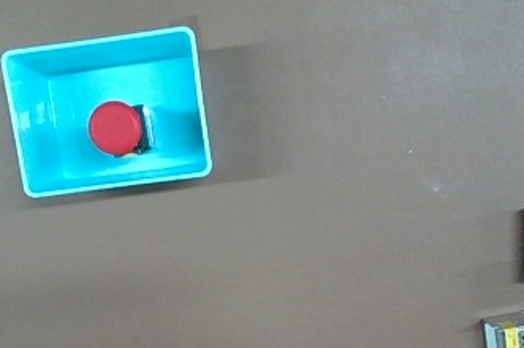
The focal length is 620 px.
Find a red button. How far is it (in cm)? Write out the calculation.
Pixel: (113, 128)
Endpoints: (89, 128), (143, 128)
Size in the image = 143 - 89 = 54 px
Actual size ≈ 3.9 cm
Depth = focal length × actual size / size in the image = 620 × 3.9 / 54 = 44.8 cm
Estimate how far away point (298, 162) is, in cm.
52.3
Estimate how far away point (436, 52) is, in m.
0.505
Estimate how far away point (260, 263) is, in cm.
53.8
